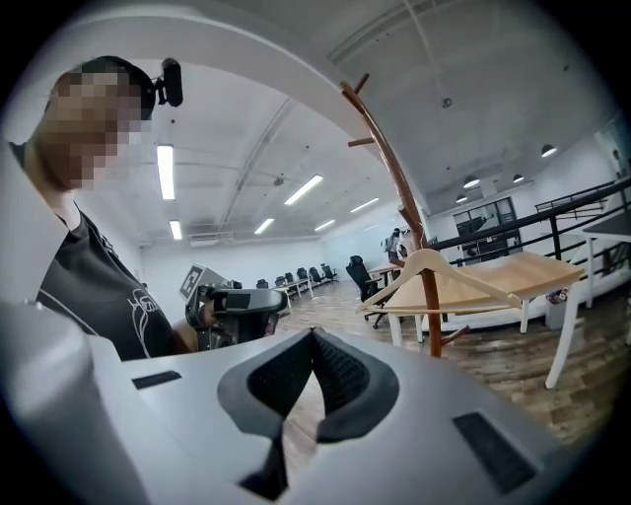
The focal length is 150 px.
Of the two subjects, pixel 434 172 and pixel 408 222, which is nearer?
pixel 408 222

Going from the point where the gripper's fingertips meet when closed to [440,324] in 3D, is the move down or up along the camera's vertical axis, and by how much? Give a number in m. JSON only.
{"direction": "down", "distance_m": 0.137}

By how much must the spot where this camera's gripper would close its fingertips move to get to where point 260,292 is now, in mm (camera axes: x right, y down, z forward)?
(-63, -4, 76)

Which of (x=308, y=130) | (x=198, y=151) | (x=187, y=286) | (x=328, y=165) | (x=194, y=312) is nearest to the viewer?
(x=194, y=312)

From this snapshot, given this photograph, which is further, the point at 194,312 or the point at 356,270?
the point at 356,270

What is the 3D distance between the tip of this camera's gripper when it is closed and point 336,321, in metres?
2.94

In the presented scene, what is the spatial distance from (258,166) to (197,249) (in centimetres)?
381.4

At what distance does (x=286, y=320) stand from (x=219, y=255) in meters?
3.58

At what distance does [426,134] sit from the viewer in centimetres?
225.8

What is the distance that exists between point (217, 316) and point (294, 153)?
3.61 m

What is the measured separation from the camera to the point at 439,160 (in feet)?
10.11

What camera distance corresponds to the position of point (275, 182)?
263.0 cm

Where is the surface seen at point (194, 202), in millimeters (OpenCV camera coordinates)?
(-3126, -1334, 3140)

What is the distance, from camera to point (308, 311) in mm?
3936

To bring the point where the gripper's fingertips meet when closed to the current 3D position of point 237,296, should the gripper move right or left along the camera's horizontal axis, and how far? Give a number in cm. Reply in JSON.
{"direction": "left", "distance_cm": 9.6}

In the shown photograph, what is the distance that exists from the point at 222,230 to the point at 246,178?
286.0 cm

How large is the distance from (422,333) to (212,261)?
239.54 inches

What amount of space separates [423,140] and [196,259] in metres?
7.48

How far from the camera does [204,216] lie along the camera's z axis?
3.88m

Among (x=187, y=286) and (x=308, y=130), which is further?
(x=308, y=130)

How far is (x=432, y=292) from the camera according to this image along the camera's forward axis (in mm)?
307

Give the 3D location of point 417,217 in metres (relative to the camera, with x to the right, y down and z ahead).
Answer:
(0.249, -0.089, 0.317)

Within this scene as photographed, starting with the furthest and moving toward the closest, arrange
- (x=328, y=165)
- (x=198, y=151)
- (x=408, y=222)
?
(x=328, y=165) > (x=198, y=151) > (x=408, y=222)

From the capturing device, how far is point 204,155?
2016 millimetres

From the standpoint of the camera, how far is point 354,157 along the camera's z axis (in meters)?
3.42

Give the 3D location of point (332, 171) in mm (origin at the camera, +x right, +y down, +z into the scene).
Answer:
(490, -2326, 3852)

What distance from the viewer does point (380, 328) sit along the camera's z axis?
6.249 feet
